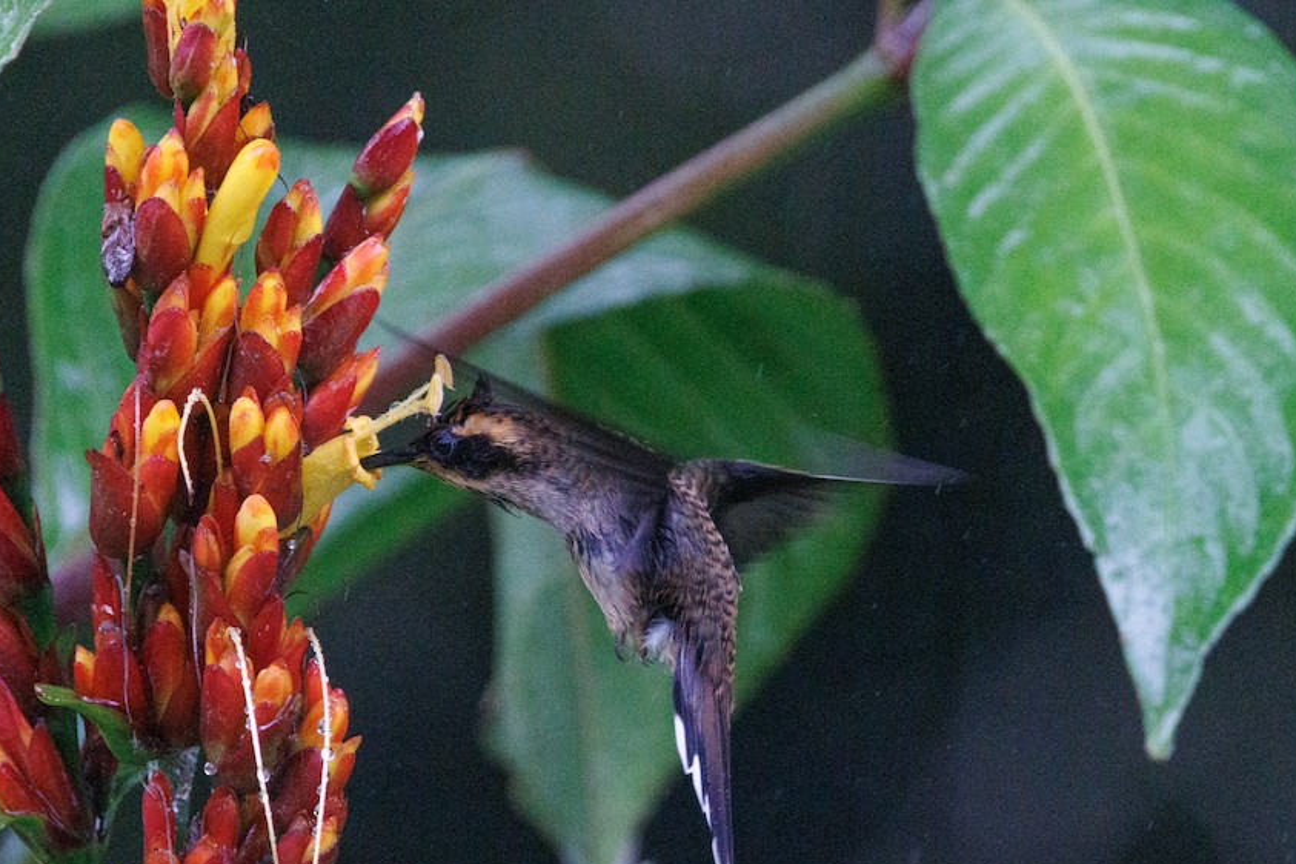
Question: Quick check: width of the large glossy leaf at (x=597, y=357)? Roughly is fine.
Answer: about 0.10 m

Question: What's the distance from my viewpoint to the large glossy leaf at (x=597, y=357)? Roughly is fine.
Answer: about 0.56 m

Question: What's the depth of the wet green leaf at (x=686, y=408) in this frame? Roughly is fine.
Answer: about 0.55 m

